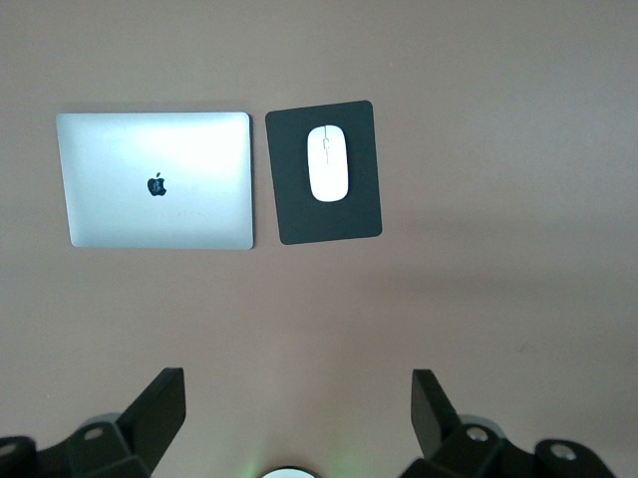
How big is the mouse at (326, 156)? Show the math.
Physical span ≈ 11.4 cm
Endpoints: (325, 125), (329, 201)
Span in the image = √((329 - 325)² + (201 - 125)²) = 76 px
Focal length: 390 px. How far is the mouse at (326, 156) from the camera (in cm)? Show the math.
Distance = focal length · physical span / span in the image = 390 · 11.4 / 76 = 58.5 cm
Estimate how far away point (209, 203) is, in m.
0.609
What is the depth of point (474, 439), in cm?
10.2
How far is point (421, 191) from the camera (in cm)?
60.3
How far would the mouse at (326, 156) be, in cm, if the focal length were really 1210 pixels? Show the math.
Distance = focal length · physical span / span in the image = 1210 · 11.4 / 76 = 181.5 cm
